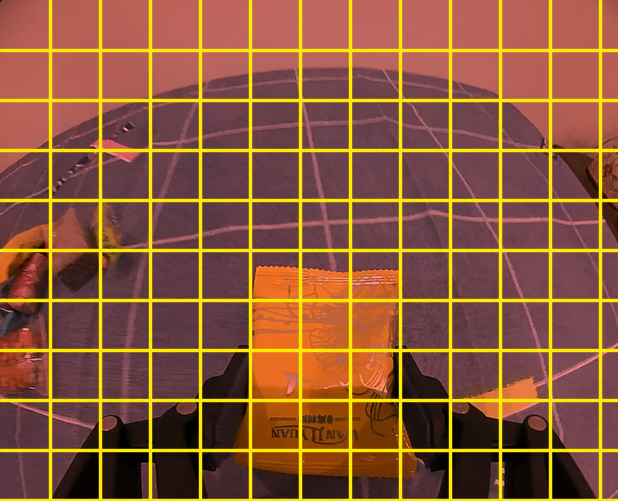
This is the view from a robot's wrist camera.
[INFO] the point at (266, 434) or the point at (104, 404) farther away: The point at (104, 404)
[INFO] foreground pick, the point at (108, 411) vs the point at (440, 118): The point at (108, 411)
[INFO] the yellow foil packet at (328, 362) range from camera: 10.3 centimeters
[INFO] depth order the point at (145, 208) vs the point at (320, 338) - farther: The point at (145, 208)
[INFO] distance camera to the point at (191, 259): 17.0 centimeters
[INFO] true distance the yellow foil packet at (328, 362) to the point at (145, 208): 18.7 centimeters
